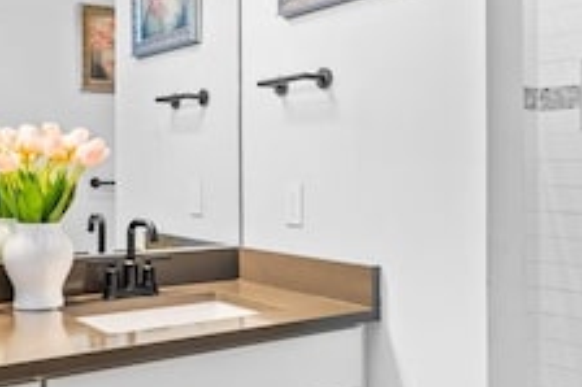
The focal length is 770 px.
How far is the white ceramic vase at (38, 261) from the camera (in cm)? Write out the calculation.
Endpoints: (38, 223), (38, 311)
Real size ≈ 20.1 cm
Size in pixels = 311 - 223 = 88 px
Distance from the camera = focal length × real size / size in pixels = 770 × 20.1 / 88 = 175.9 cm
